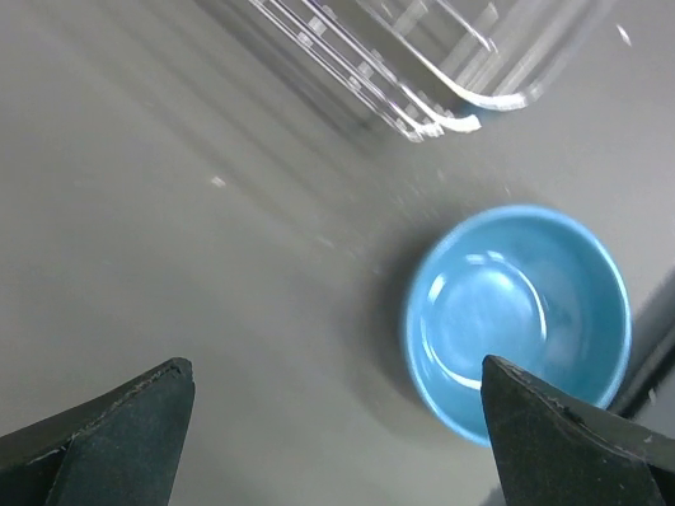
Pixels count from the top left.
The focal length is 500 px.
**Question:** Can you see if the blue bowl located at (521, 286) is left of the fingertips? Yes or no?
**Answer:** no

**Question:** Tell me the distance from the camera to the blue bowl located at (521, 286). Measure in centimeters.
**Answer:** I'd say 27.4 cm.

